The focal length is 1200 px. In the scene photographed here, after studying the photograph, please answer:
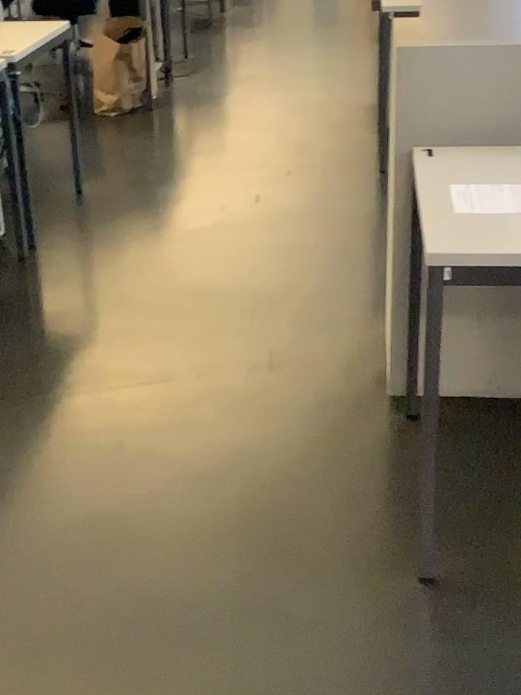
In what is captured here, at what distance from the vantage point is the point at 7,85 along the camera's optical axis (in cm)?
454

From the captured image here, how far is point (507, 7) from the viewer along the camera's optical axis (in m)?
3.02

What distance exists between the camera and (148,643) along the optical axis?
7.77 feet

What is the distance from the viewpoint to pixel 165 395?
3.39 m

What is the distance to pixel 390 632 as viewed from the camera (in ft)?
7.81

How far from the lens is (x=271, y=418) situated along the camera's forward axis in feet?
10.7

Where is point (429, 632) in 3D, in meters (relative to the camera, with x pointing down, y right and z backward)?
(0.56, 0.33, -2.38)

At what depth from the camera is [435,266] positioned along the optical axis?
2.29 metres

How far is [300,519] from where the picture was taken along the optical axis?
109 inches

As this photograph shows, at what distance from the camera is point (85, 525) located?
2785 millimetres

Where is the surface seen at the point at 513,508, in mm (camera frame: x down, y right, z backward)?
(375, 590, -2808)
